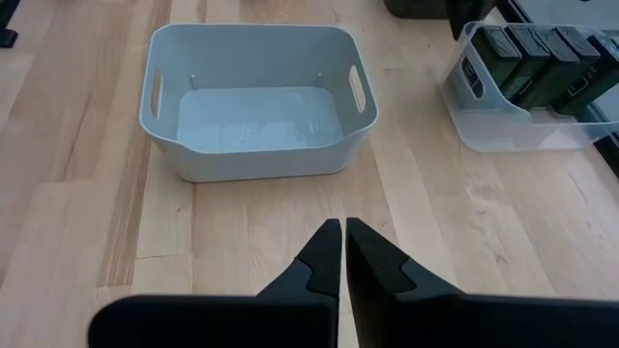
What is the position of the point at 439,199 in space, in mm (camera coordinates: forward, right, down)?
(329, 134, 26)

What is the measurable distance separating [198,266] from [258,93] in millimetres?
207

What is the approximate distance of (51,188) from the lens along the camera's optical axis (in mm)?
282

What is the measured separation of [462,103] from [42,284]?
0.444 meters

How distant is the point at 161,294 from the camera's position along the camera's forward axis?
0.817 ft

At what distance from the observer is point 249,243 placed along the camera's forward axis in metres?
0.279

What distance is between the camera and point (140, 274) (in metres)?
0.255

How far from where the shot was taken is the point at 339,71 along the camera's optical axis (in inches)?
13.72

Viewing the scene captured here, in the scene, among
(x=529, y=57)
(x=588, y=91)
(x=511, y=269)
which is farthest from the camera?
(x=588, y=91)

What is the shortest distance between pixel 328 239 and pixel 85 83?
0.387 m

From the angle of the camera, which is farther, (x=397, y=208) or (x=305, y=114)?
(x=305, y=114)

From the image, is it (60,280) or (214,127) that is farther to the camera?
(214,127)

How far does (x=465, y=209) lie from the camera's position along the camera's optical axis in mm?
326

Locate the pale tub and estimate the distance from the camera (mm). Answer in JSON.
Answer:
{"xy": [257, 101], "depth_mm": 363}

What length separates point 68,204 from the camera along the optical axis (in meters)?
0.276

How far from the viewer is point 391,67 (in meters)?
0.428

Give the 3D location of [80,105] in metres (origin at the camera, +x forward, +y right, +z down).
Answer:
(0.331, -0.248, -0.074)

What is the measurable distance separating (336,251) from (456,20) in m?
0.383
